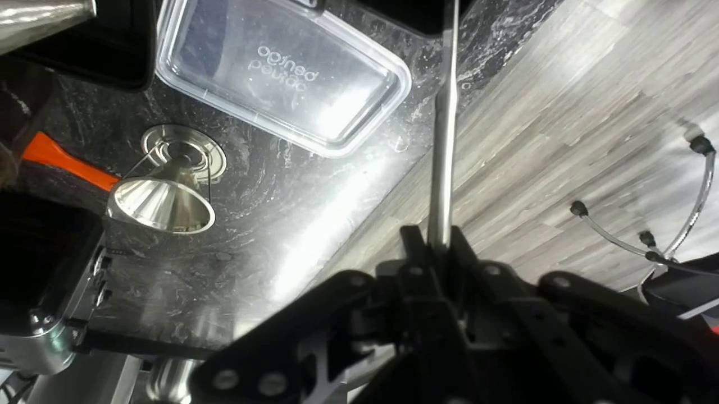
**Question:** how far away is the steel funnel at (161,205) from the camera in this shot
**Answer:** Approx. 47.5 cm.

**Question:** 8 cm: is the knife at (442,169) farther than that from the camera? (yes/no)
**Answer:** Yes.

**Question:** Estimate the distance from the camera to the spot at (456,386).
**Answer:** Approx. 7.3 cm.

